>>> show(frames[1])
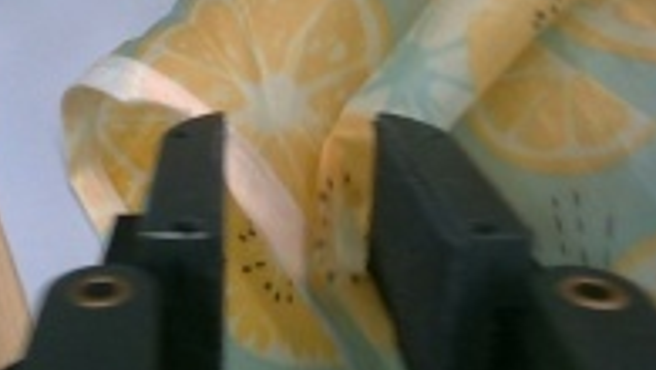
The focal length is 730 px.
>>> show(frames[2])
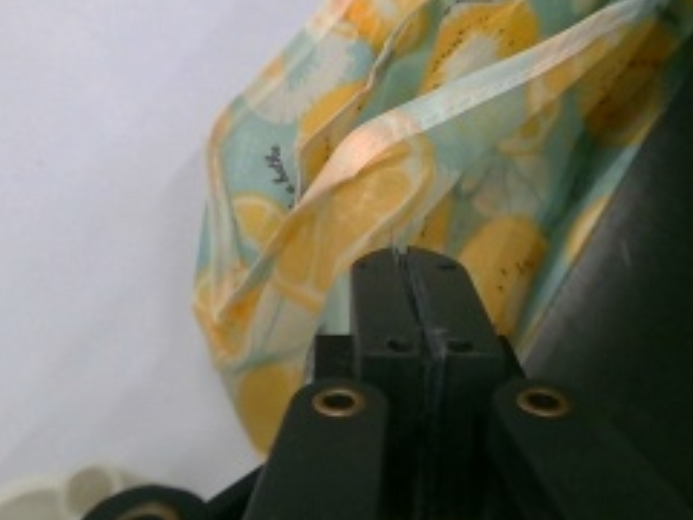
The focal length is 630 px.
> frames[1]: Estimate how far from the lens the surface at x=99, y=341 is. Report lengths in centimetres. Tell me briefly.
Its depth is about 6.1 cm.
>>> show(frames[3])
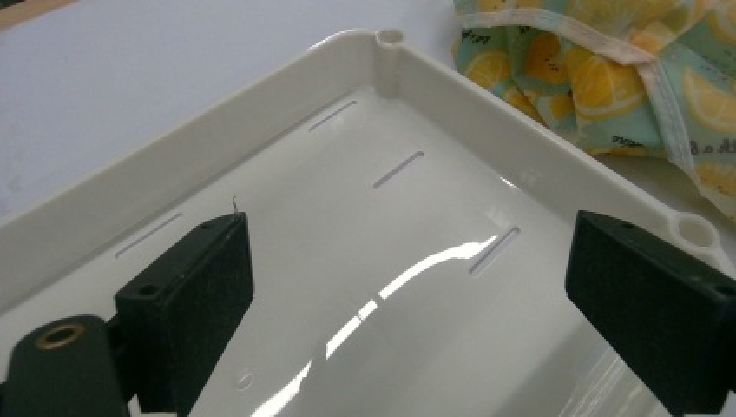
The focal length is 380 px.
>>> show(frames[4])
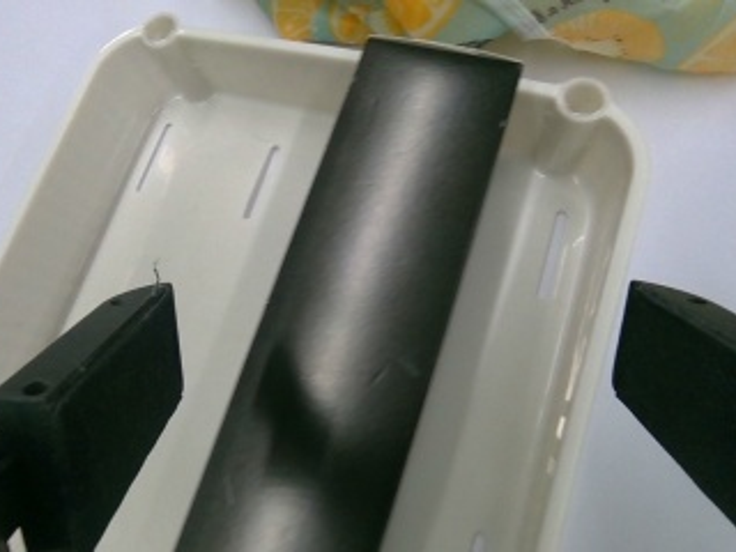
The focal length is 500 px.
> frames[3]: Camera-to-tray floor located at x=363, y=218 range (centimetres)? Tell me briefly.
It's roughly 18.1 cm from the lens.
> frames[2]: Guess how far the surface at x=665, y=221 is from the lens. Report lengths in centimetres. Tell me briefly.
The camera is 15.3 cm from the surface at x=665, y=221.
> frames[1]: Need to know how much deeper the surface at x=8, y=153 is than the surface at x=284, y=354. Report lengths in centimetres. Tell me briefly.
Roughly 5.7 cm farther from the camera.
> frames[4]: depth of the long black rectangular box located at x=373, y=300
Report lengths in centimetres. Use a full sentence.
The long black rectangular box located at x=373, y=300 sits about 12.9 cm away.
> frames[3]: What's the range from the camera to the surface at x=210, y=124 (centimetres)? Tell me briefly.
Roughly 18.2 cm from the viewpoint.
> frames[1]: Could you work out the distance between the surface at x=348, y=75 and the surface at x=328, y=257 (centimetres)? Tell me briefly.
My estimate is 2.5 cm.
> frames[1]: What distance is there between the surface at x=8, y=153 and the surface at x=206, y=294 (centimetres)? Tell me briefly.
The distance is about 9.5 cm.
